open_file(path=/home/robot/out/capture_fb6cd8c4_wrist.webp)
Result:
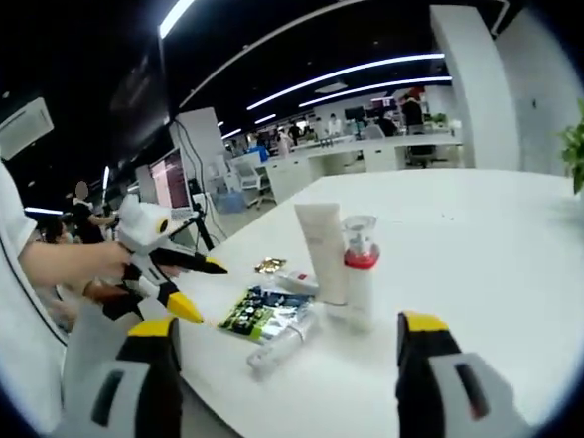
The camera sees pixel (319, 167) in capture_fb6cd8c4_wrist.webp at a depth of 2.96 m.
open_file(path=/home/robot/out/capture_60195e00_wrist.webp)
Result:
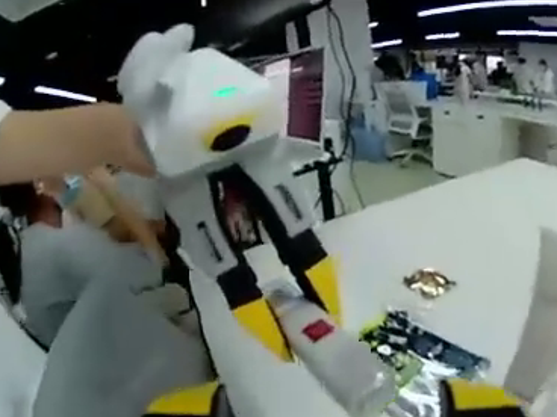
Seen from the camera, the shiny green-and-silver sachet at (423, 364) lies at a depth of 0.28 m.
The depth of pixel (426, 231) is 0.56 m.
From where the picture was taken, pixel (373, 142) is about 3.50 m away.
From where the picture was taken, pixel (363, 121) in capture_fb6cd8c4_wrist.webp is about 4.68 m away.
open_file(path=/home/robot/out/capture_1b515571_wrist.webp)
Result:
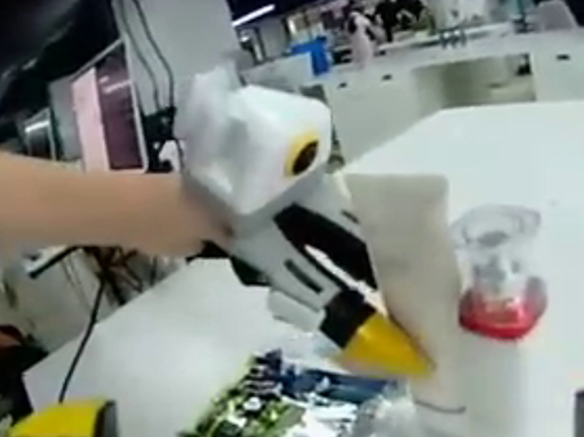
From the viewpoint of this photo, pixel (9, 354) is 1.24 m away.
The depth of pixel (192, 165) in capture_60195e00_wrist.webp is 0.17 m.
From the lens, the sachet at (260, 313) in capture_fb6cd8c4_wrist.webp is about 0.34 m away.
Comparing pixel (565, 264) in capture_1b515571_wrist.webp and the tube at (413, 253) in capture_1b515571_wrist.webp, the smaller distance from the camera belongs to the tube at (413, 253) in capture_1b515571_wrist.webp.
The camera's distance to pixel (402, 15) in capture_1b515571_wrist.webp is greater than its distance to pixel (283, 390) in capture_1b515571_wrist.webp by 4.50 m.
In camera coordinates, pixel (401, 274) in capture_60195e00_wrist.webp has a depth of 0.45 m.
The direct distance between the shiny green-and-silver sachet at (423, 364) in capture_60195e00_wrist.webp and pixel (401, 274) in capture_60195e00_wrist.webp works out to 0.18 m.
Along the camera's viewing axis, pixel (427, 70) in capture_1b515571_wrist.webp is 2.69 m out.
